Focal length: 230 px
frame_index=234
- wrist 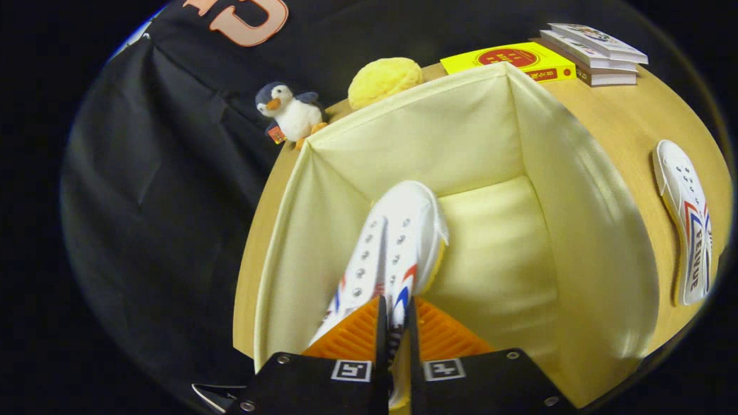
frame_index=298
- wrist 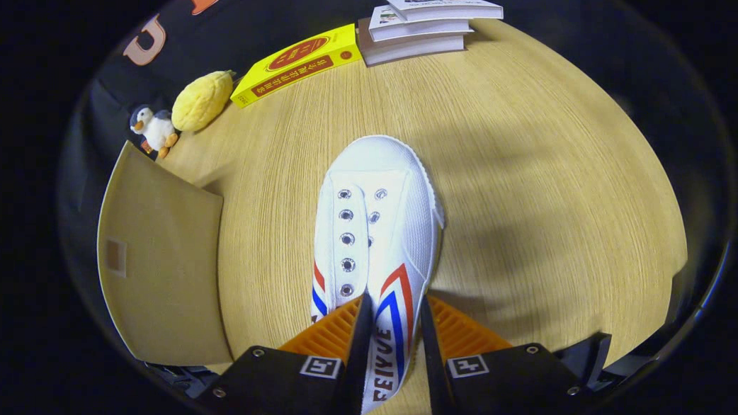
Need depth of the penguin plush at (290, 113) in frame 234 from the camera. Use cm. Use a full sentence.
The distance from the camera to the penguin plush at (290, 113) in frame 234 comes out to 52.8 centimetres.
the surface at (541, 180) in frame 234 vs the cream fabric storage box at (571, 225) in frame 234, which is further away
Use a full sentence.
Of the surface at (541, 180) in frame 234 and the cream fabric storage box at (571, 225) in frame 234, the more distant from the viewpoint is the surface at (541, 180) in frame 234.
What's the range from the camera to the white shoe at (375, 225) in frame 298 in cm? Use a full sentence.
The camera is separated from the white shoe at (375, 225) in frame 298 by 14.8 centimetres.
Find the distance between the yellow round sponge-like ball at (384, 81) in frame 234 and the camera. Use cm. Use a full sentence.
The yellow round sponge-like ball at (384, 81) in frame 234 lies at roughly 36.7 centimetres from the camera.
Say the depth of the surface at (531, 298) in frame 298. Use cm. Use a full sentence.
Along the camera's viewing axis, the surface at (531, 298) in frame 298 is 12.5 centimetres out.
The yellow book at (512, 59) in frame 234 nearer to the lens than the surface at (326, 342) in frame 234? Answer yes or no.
no
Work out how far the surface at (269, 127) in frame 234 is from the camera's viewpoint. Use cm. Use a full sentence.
The surface at (269, 127) in frame 234 appears at a camera distance of 59.2 centimetres.
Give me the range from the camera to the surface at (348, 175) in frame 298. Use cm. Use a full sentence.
The range from the camera to the surface at (348, 175) in frame 298 is 15.8 centimetres.
